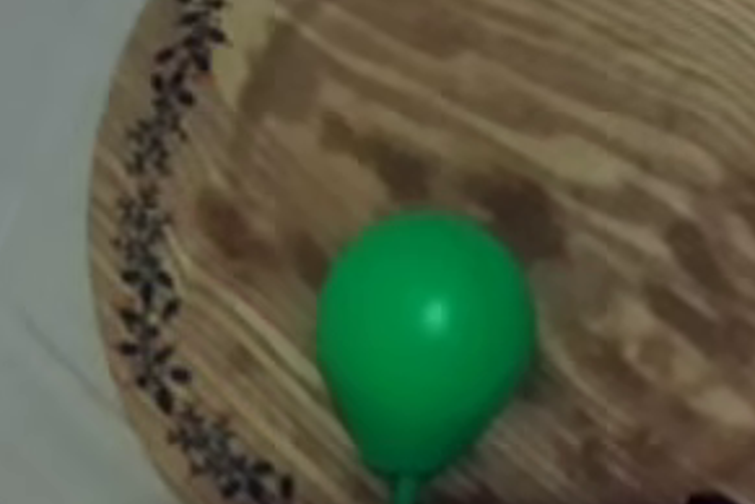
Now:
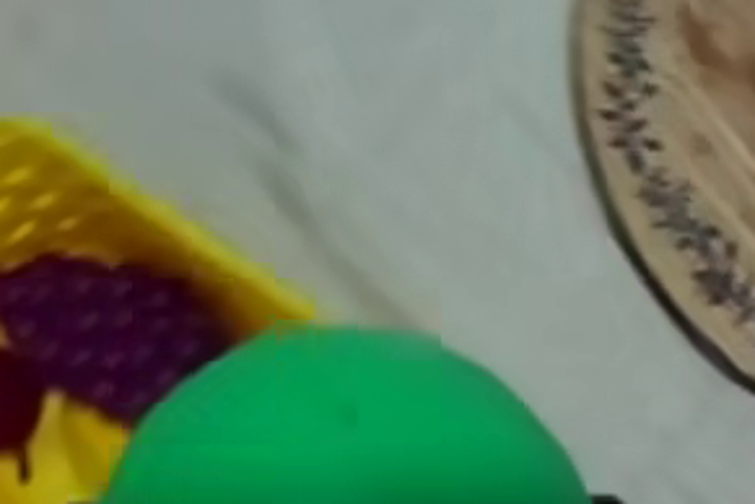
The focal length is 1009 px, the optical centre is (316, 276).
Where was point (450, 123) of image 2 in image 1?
out of view
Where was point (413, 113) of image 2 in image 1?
out of view
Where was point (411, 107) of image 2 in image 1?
out of view
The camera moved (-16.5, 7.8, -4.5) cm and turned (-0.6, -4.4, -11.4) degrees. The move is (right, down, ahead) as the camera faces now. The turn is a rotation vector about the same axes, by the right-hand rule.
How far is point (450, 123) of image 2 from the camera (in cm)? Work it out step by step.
Same point in image 1: out of view, so can't triangulate
Estimated depth ~ 44.2 cm
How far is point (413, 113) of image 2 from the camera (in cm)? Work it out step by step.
Same point in image 1: out of view, so can't triangulate
Estimated depth ~ 44.7 cm
